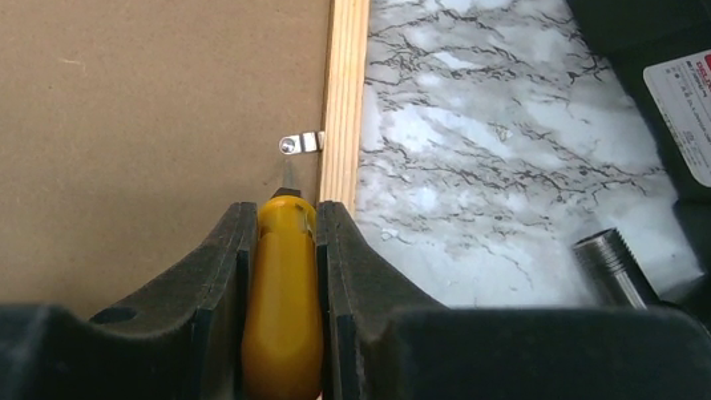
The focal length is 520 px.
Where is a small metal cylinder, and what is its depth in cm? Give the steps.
Position in the image: (608, 263)
Endpoints: (595, 287), (636, 262)
Size in the image = sqrt((636 - 595)**2 + (287 - 262)**2) = 48 px
True size ~ 1.9 cm
Distance = focal length * true size / size in the image = 520 * 1.9 / 48 = 20.6 cm
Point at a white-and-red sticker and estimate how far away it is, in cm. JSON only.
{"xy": [690, 88], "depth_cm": 19.5}
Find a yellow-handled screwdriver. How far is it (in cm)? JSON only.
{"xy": [283, 331], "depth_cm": 10.0}
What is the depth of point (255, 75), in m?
0.231
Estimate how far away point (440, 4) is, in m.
0.237
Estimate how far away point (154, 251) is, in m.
0.224
